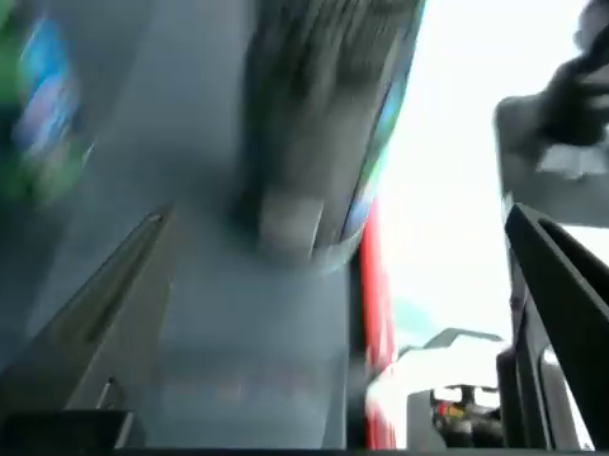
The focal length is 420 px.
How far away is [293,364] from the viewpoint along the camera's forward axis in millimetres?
177

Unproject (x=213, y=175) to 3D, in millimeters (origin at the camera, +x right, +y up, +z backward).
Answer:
(-49, 28, -229)

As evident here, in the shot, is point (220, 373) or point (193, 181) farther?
point (193, 181)

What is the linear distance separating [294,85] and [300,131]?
0.016m

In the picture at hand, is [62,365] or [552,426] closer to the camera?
[62,365]

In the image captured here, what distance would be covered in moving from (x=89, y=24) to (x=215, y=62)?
93mm

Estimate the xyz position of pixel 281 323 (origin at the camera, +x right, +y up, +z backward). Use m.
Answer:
(-0.010, -0.043, -0.186)

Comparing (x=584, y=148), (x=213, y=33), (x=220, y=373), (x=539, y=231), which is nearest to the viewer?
(x=539, y=231)

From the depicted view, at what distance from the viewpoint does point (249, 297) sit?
0.192m

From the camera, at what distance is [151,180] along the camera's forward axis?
0.224 metres

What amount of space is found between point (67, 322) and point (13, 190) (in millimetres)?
170

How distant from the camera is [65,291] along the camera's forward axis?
188 millimetres

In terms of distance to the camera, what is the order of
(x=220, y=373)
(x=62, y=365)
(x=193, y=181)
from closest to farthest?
(x=62, y=365), (x=220, y=373), (x=193, y=181)

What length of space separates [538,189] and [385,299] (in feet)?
1.219

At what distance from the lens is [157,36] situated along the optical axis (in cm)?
29.2

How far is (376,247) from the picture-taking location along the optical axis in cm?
21.4

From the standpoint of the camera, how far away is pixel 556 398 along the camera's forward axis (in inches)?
14.21

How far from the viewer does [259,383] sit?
0.564ft

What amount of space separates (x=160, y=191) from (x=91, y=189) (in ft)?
0.112

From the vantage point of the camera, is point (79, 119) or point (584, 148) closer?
point (79, 119)

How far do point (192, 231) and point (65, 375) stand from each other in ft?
0.467

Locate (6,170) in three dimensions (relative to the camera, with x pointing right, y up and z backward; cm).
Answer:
(-13.9, 2.7, -20.0)

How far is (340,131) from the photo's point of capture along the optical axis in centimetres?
13.1
